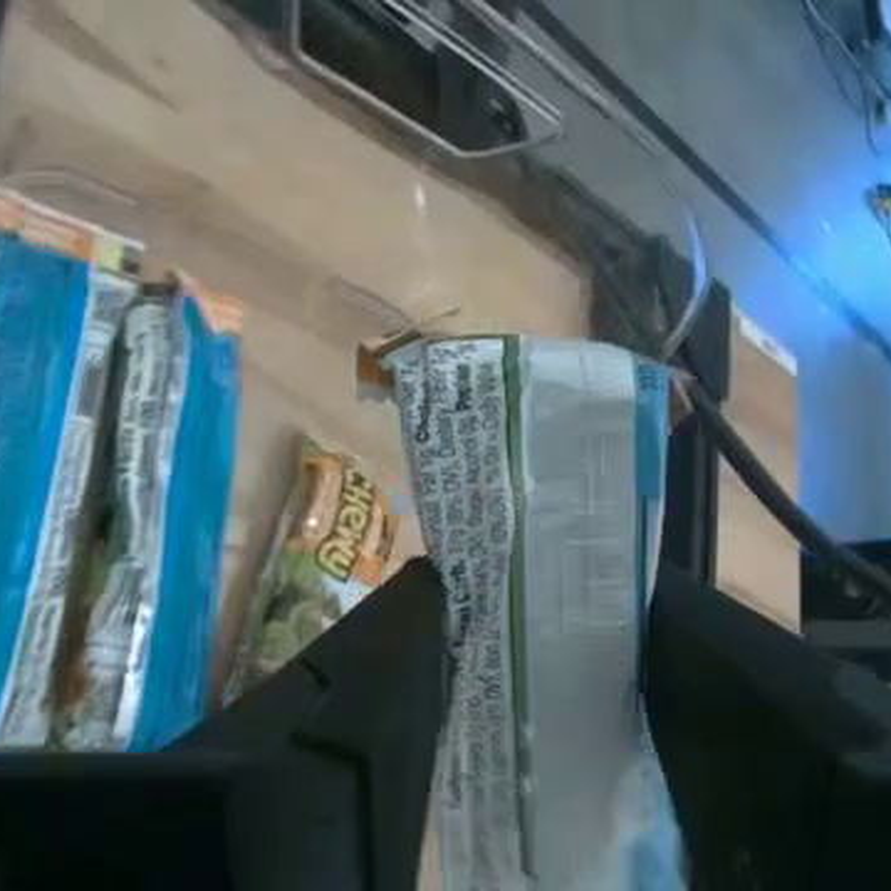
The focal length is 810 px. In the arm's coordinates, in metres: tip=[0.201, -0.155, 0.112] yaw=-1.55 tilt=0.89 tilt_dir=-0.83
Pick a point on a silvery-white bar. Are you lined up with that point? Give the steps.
Silvery-white bar: pixel (533, 535)
Spot straight below the gripper: (183, 591)
Gap right in the image ≈ -0.012 m, ignoring height (the point only appears right of the landing spot because of the viewpoint)
Gap up in the image ≈ 0.006 m
Image right, in the arm's axes = (cos(yaw), sin(yaw)) = (cos(-1.55), sin(-1.55)) = (0.021, -1.000)
Image up, in the arm's axes = (-sin(yaw), cos(yaw)) = (1.000, 0.021)
Move = gap right × image right + gap up × image up = -0.012 × (0.021, -1.000) + 0.006 × (1.000, 0.021) = (0.006, 0.012) m
Goal = tip + move = (0.201, -0.155) + (0.006, 0.012) = (0.207, -0.143) m
Length of the move = √(0.006² + 0.012²) = 0.013 m
Lined up (within 0.02 m)? 0.013 < 0.02, so yes
